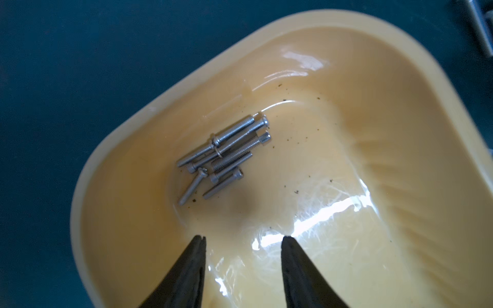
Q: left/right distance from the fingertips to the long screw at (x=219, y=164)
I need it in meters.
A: Left by 0.018 m.
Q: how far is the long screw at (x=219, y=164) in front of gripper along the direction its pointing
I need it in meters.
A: ~0.047 m.
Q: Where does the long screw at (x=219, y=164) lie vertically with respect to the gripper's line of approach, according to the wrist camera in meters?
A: Up by 0.021 m.
